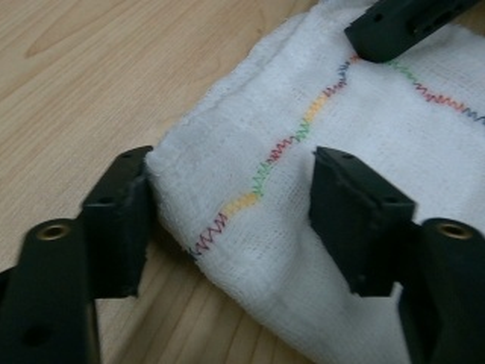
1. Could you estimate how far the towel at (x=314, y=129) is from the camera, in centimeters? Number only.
11.0
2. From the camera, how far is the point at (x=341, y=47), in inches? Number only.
5.3
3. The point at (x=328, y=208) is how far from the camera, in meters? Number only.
0.088
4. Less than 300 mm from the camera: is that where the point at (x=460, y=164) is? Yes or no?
Yes.
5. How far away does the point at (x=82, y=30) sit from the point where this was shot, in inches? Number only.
5.3
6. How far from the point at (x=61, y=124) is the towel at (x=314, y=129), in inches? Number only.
3.5
